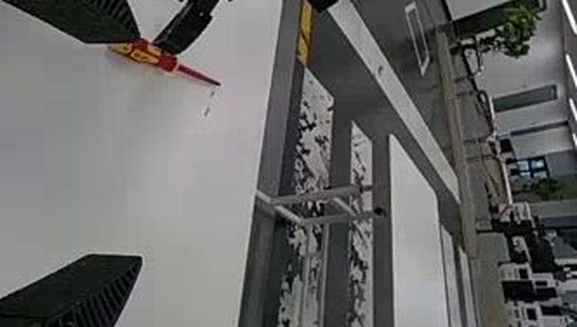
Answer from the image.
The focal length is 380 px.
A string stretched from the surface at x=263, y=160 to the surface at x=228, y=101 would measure 1.32 m.
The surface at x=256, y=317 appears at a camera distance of 1.70 m.
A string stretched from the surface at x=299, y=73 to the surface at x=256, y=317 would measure 1.49 m.
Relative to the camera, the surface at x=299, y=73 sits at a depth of 2.45 m.
